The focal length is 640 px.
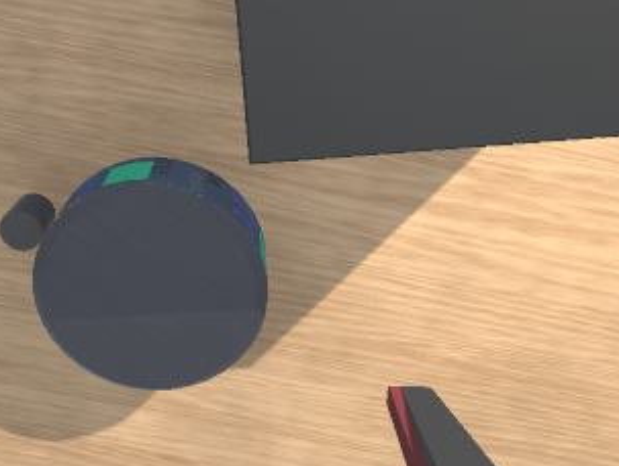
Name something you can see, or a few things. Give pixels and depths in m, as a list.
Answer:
- can (154, 274): 0.219 m
- cap (27, 221): 0.224 m

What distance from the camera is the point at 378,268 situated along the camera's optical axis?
0.27m

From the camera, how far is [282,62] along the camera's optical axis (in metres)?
0.14

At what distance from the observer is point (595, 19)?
0.15 metres

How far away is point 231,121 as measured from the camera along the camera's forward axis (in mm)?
233

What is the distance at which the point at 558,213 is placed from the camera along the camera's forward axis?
26.2 centimetres

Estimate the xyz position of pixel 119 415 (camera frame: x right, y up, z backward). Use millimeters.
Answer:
(-86, -82, -288)

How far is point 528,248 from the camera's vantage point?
26.7 centimetres

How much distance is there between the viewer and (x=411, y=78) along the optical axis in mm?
148

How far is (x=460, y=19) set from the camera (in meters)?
0.14

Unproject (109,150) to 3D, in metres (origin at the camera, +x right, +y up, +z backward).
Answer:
(-0.076, 0.032, -0.233)
